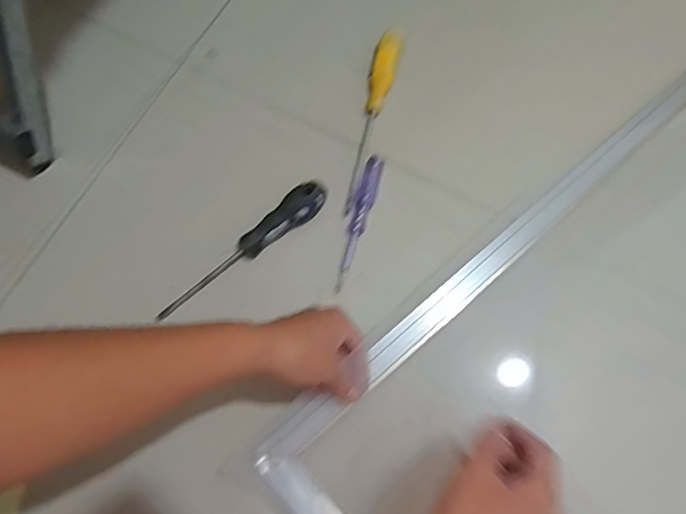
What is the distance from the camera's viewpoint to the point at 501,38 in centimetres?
72.8

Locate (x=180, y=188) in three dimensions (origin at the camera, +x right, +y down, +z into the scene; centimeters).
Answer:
(-19.0, -8.0, 64.0)

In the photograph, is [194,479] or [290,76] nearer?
[194,479]

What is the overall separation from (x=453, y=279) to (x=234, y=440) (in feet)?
0.859

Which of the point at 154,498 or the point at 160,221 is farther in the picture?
the point at 160,221

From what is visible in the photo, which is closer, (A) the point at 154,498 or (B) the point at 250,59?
(A) the point at 154,498

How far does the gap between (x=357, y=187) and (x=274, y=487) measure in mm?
303

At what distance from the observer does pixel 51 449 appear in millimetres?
286

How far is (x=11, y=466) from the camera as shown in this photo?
0.898 feet

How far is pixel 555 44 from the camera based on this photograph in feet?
2.464

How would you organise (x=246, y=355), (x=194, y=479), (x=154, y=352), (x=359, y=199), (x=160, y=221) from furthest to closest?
(x=160, y=221) > (x=359, y=199) > (x=194, y=479) > (x=246, y=355) > (x=154, y=352)

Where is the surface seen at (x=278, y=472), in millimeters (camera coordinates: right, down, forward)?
(-58, 195, 490)

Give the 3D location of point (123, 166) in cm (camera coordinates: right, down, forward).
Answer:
(-24.8, -10.3, 62.3)

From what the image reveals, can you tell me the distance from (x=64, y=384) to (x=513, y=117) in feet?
2.054

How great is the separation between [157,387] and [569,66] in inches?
27.65

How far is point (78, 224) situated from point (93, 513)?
29.5 cm

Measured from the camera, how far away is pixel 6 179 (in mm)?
608

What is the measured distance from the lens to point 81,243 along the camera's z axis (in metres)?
0.606

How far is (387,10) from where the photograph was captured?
0.679 metres

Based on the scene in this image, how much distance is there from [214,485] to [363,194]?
12.43 inches

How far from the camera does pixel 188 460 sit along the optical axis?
0.506m

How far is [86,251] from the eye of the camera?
608mm

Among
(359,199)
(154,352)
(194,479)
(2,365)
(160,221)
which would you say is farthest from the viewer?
(160,221)
